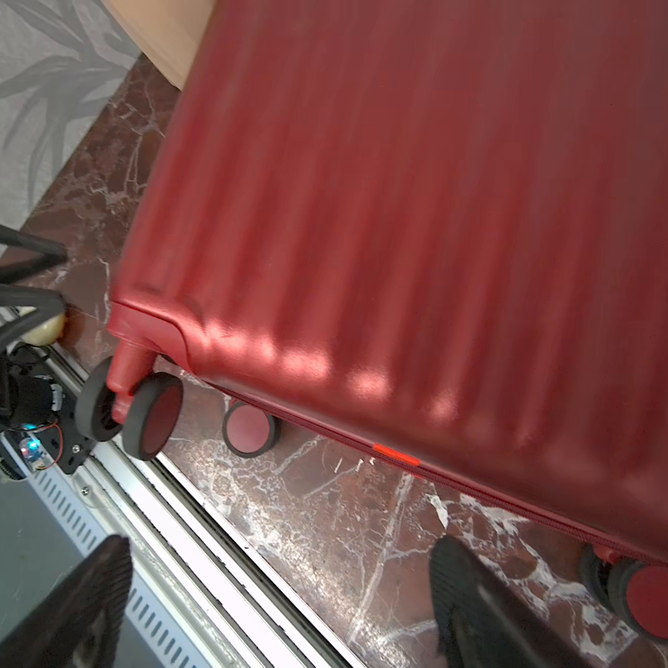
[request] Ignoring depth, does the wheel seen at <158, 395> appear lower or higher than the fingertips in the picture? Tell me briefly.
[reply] The wheel seen at <158, 395> is higher in the picture.
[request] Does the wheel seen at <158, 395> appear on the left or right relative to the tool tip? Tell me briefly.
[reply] Confirmed: left.
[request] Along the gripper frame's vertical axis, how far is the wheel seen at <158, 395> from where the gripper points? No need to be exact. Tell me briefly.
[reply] The gripper should go 0.05 metres down.
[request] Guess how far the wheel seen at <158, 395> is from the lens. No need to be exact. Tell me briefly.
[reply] 0.23 metres, roughly.
